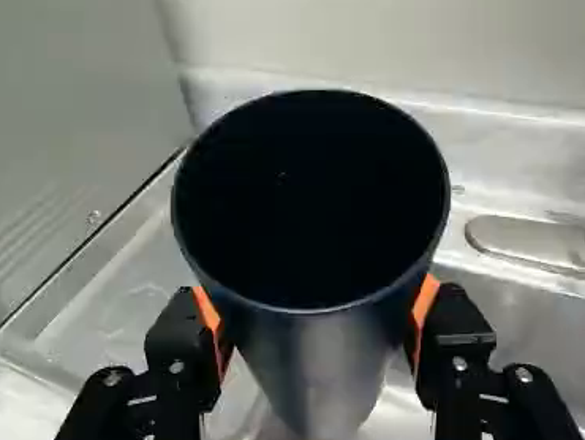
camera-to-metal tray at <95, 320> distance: 354 millimeters.
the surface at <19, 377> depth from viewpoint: 328 millimeters.
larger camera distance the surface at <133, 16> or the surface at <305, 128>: The surface at <133, 16>.
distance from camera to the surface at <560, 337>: 355 millimeters.
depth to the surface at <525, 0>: 315 millimeters.
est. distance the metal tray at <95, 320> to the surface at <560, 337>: 437 millimeters.
